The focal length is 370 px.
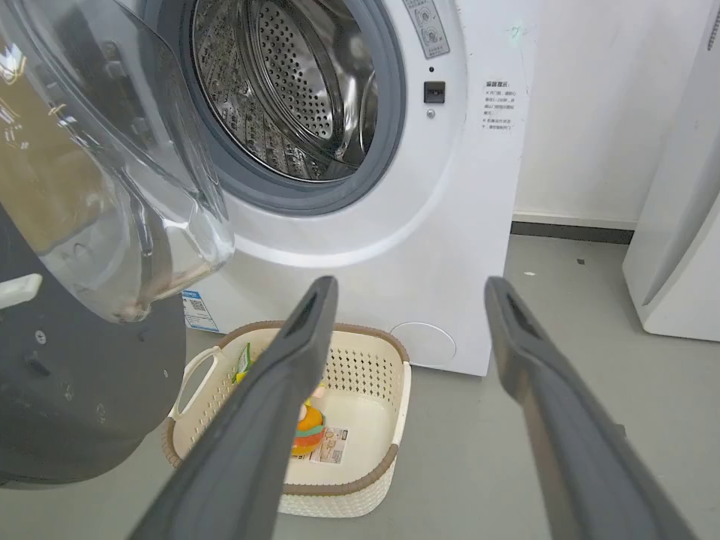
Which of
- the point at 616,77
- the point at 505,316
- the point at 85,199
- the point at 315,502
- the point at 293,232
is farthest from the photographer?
the point at 616,77

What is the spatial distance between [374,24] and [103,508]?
0.736m

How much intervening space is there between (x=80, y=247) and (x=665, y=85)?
95.5 centimetres

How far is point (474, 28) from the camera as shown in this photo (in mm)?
320

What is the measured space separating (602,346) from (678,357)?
0.133 metres

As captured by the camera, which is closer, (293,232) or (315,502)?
(315,502)

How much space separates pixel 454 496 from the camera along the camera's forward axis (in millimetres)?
504

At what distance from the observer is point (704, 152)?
48.1cm

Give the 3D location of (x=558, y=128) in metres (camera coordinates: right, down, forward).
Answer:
(0.448, -0.322, 0.782)

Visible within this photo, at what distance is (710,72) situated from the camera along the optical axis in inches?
18.28

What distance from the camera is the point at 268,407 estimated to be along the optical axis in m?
0.071

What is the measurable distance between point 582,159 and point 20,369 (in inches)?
38.09

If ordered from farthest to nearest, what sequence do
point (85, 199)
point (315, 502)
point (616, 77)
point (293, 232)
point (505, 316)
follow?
point (616, 77) → point (293, 232) → point (315, 502) → point (85, 199) → point (505, 316)

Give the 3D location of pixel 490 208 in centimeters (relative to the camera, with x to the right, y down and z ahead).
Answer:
(15.4, -7.3, 42.0)

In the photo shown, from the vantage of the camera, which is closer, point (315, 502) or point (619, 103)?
point (315, 502)

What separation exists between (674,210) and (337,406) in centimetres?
66.4

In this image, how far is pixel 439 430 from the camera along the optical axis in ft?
1.912

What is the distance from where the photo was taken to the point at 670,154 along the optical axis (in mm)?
581

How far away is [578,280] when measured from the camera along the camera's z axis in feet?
2.681

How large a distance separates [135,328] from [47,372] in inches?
2.56

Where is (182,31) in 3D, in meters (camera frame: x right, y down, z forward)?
(-0.227, -0.307, 0.490)

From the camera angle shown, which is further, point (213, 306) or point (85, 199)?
point (213, 306)

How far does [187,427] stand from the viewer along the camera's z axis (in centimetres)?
50.6
